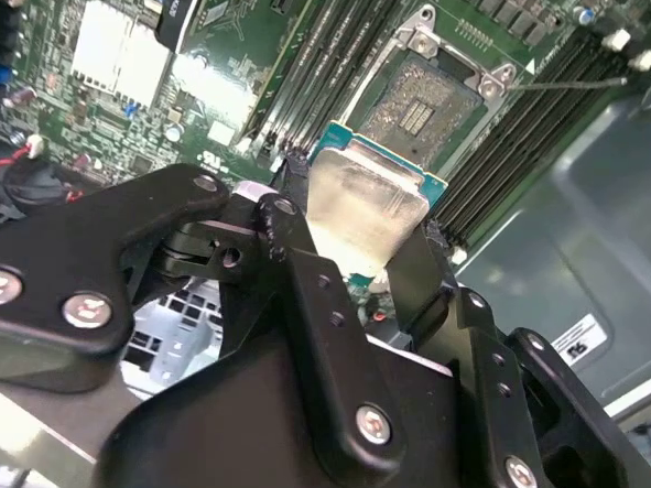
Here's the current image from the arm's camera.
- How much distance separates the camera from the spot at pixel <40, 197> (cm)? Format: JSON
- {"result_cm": 28.0}
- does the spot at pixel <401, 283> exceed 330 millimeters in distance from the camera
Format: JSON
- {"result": false}
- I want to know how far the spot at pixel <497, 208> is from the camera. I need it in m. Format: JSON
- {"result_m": 0.287}
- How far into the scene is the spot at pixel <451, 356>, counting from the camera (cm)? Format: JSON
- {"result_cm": 9.9}
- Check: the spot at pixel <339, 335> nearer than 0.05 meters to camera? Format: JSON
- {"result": false}
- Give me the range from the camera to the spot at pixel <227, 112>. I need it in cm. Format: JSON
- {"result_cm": 25.5}
